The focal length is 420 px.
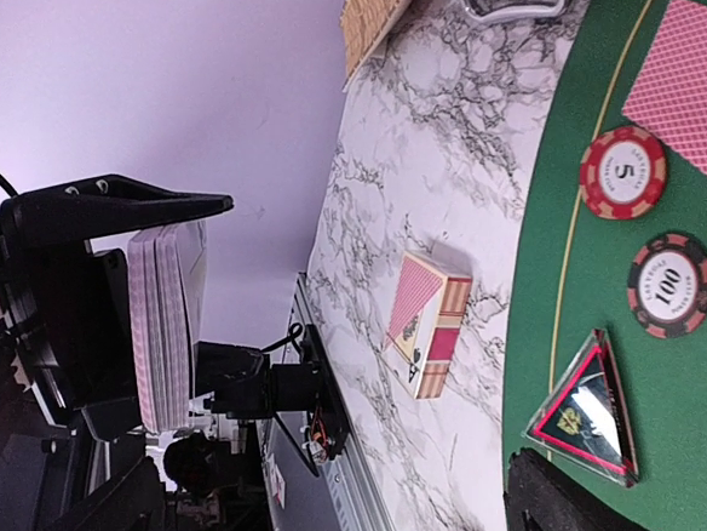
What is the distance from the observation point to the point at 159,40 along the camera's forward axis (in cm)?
44.9

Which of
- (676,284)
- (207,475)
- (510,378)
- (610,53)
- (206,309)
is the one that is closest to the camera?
(676,284)

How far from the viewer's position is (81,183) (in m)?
0.14

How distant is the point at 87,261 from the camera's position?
0.15 m

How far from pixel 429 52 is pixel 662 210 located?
10.07 inches

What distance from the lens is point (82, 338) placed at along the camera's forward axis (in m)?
0.15

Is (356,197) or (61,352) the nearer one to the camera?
(61,352)

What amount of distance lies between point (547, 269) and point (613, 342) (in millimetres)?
54

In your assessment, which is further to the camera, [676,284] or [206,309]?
[206,309]

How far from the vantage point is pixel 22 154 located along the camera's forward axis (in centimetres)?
44.7

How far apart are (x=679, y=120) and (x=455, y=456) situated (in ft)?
0.77

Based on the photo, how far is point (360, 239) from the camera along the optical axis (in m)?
0.45

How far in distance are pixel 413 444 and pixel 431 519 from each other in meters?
0.06

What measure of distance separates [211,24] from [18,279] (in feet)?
1.54

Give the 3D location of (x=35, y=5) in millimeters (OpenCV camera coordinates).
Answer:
(-414, -348, 362)

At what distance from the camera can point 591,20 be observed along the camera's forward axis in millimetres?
164

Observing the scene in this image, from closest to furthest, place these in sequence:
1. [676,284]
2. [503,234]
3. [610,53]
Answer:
1. [676,284]
2. [610,53]
3. [503,234]

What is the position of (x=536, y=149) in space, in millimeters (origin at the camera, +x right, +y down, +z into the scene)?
(102, -64, 211)

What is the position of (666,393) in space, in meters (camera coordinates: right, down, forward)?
(0.123, 0.049, 0.127)

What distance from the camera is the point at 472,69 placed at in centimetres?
26.8

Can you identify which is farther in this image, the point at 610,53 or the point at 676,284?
the point at 610,53

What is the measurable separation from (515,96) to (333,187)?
350 mm

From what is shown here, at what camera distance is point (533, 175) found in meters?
0.21
